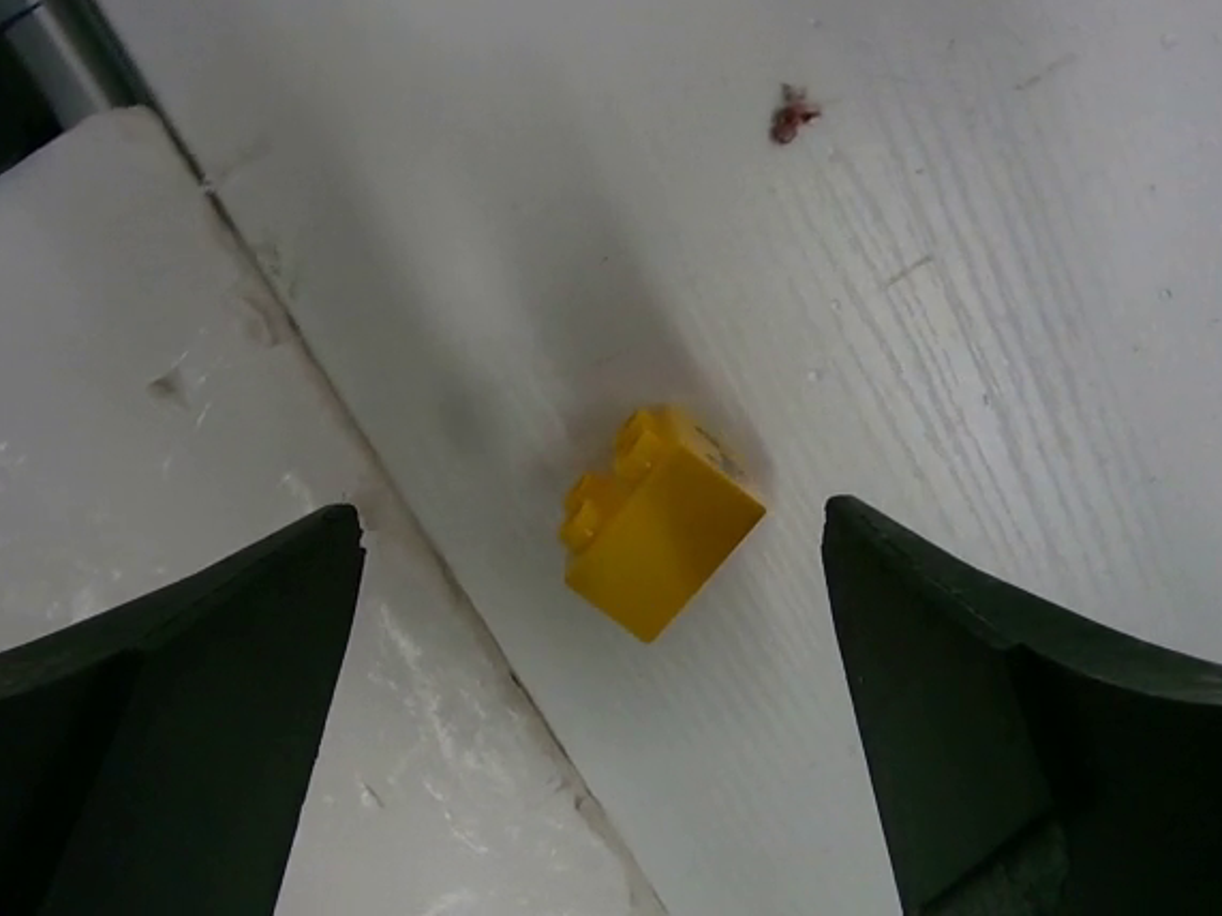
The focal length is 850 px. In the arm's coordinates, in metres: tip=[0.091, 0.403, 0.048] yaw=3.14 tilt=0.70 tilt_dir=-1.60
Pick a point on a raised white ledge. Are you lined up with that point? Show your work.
Raised white ledge: at (123, 422)
Spot straight below the gripper: (591, 517)
Offset right in the image ≈ -0.091 m
Offset up in the image ≈ 0.015 m
Image right, in the arm's axes = (cos(yaw), sin(yaw)) = (cos(3.14), sin(3.14)) = (-1.000, 0.002)
Image up, in the arm's axes = (-sin(yaw), cos(yaw)) = (-0.002, -1.000)
Move = offset right * image right + offset up * image up = -0.091 * (-1.000, 0.002) + 0.015 * (-0.002, -1.000) = (0.091, -0.015) m
Goal = tip + move = (0.091, 0.403) + (0.091, -0.015) = (0.182, 0.388) m
Distance to move = sqrt(0.091^2 + (-0.015)^2) = 0.092 m
Lined up (within 0.02 m)? 0.092 >= 0.02, so no
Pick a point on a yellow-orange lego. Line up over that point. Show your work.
Yellow-orange lego: at (664, 518)
Spot straight below the gripper: (591, 517)
Offset right in the image ≈ 0.013 m
Offset up in the image ≈ 0.002 m
Image right, in the arm's axes = (cos(yaw), sin(yaw)) = (cos(3.14), sin(3.14)) = (-1.000, 0.002)
Image up, in the arm's axes = (-sin(yaw), cos(yaw)) = (-0.002, -1.000)
Move = offset right * image right + offset up * image up = 0.013 * (-1.000, 0.002) + 0.002 * (-0.002, -1.000) = (-0.013, -0.002) m
Goal = tip + move = (0.091, 0.403) + (-0.013, -0.002) = (0.078, 0.401) m
Distance to move = sqrt((-0.013)^2 + (-0.002)^2) = 0.013 m
Lined up before moving (within 0.02 m)? 0.013 < 0.02, so yes
